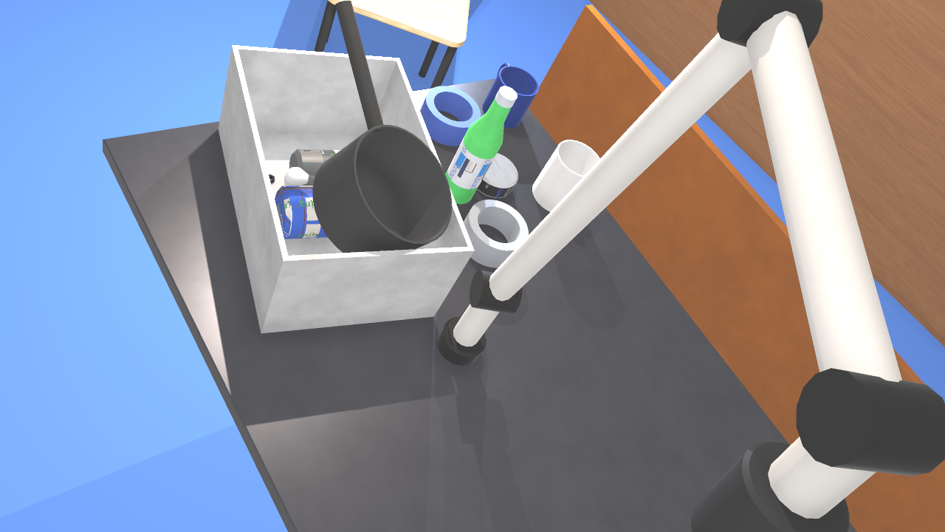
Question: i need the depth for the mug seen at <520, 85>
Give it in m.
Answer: 1.50

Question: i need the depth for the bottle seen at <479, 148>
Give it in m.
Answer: 1.22

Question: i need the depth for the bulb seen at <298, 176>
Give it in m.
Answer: 1.12

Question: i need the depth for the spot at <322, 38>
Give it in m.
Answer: 2.33

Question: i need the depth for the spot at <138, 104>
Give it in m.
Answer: 2.32

